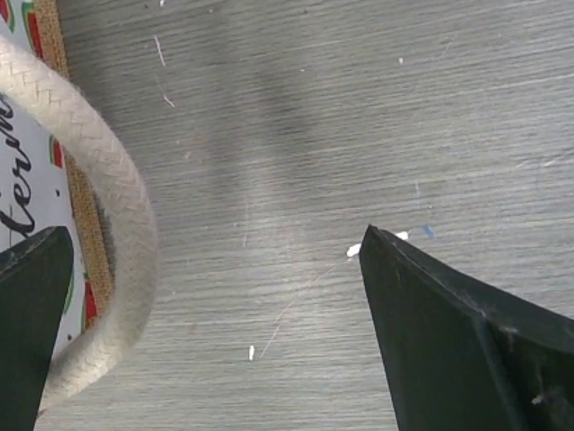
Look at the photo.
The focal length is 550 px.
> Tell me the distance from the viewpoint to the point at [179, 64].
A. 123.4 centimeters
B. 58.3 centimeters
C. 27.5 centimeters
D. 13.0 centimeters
C.
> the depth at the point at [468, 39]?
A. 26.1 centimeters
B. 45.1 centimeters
A.
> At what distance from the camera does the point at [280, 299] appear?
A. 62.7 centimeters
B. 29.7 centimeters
B.
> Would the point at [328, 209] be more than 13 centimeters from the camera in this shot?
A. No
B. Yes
B.
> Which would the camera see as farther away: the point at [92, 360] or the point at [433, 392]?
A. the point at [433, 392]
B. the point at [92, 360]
B.
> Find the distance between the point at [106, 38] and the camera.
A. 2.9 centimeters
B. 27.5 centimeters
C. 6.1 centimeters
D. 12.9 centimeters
B.
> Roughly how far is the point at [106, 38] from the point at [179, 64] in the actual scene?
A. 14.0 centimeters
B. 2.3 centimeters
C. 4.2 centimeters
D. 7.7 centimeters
C.
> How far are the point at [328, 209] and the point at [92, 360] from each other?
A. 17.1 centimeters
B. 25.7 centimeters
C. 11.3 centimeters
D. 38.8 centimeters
A.
